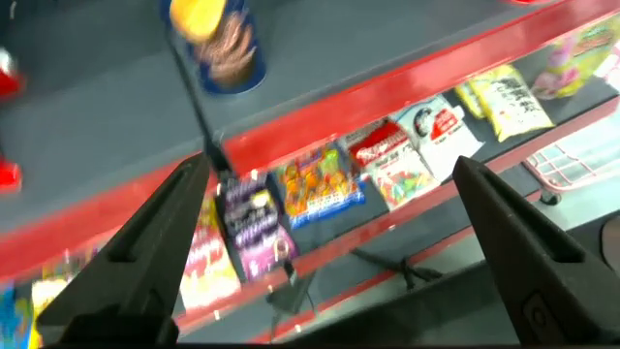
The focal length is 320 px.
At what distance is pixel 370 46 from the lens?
30.0 centimetres

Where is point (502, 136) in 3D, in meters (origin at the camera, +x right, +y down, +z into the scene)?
(0.434, -0.099, 0.713)

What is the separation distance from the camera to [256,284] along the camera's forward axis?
2.056ft

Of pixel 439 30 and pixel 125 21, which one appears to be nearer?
pixel 439 30

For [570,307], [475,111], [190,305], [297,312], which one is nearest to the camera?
[570,307]

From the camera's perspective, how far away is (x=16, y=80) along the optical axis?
1.072ft

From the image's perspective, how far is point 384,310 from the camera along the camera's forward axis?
0.30 m

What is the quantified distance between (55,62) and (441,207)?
104.5 cm

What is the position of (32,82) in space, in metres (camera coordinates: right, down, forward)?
(-0.289, -0.101, 0.328)

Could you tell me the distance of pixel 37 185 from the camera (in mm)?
266

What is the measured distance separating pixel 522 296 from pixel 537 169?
48.99 inches

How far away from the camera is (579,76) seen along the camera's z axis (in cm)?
72.0

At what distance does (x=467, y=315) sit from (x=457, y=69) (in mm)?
225

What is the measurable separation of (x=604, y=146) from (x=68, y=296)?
1639 mm

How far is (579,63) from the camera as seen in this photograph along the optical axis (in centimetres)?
69.4

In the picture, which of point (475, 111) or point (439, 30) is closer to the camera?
point (439, 30)

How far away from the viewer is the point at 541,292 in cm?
8.1

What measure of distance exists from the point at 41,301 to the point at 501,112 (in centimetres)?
104.1

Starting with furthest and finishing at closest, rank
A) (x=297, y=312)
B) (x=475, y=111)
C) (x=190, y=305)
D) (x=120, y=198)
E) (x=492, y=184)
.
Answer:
(x=297, y=312)
(x=475, y=111)
(x=190, y=305)
(x=120, y=198)
(x=492, y=184)

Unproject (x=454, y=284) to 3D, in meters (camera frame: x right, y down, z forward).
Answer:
(0.135, 0.097, 0.293)

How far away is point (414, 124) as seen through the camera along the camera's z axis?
27.46 inches

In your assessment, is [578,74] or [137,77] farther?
[578,74]

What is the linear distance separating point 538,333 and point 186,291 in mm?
635
